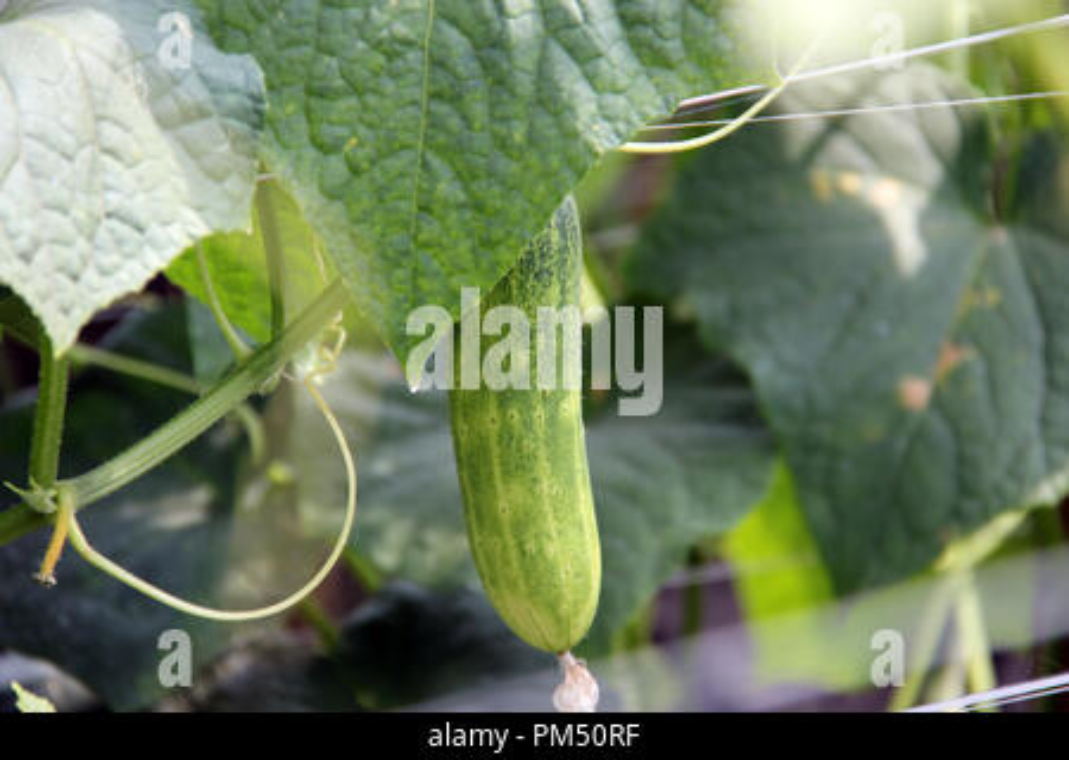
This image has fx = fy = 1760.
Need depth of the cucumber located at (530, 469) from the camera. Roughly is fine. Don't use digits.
Forty-nine centimetres

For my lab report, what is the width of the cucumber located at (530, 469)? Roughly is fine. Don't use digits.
Four centimetres

